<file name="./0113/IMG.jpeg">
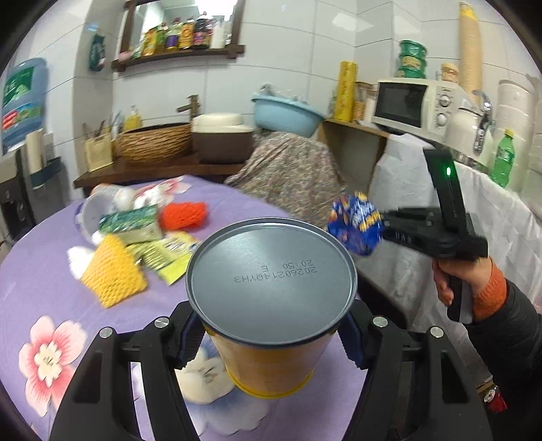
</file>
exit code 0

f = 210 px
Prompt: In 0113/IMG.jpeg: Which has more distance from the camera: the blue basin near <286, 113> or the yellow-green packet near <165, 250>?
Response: The blue basin.

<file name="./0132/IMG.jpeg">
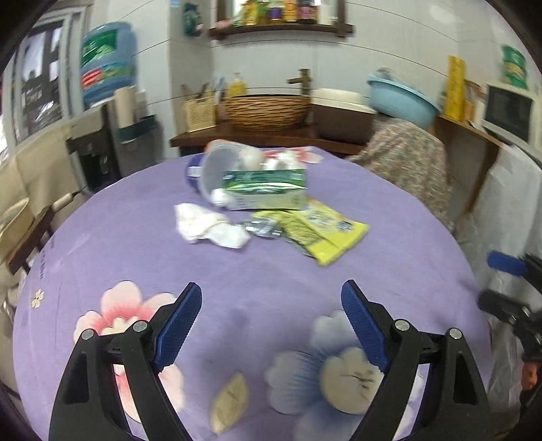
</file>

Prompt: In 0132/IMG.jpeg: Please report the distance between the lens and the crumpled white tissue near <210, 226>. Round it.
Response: Roughly 10 in.

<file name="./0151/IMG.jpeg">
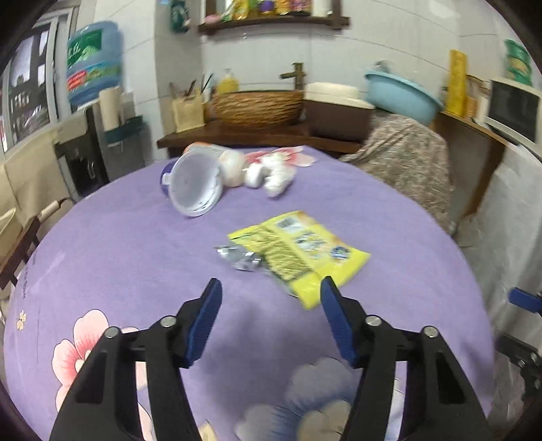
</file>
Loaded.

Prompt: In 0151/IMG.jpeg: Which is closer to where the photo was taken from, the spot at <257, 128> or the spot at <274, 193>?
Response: The spot at <274, 193>.

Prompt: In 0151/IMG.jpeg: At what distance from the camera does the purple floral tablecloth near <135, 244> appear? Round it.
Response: Roughly 9 in.

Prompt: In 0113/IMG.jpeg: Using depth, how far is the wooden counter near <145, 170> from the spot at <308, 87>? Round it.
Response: Roughly 39 in.

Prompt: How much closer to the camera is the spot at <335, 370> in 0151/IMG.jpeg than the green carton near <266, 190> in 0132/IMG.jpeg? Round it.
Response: 6 in.

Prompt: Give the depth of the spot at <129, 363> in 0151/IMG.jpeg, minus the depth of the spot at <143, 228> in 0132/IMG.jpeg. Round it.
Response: -8 in.

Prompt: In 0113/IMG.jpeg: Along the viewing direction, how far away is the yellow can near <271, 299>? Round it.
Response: Roughly 3 in.

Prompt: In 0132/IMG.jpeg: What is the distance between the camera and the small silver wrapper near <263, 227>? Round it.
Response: Roughly 11 in.

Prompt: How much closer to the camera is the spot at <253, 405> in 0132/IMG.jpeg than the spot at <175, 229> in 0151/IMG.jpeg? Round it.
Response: 6 in.

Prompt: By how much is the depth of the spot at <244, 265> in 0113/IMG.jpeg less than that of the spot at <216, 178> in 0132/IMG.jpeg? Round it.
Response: 8 in.

